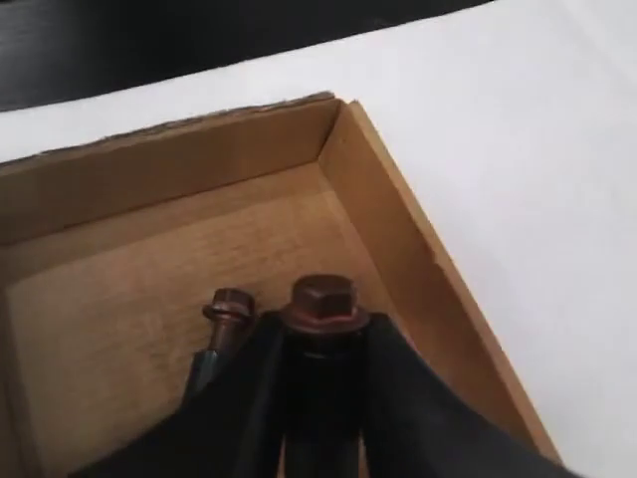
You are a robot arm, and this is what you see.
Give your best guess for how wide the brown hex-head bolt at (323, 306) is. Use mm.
approx. 15 mm
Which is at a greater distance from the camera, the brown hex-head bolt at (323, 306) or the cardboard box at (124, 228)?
the cardboard box
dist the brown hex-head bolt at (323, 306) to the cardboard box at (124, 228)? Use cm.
approx. 12.4 cm
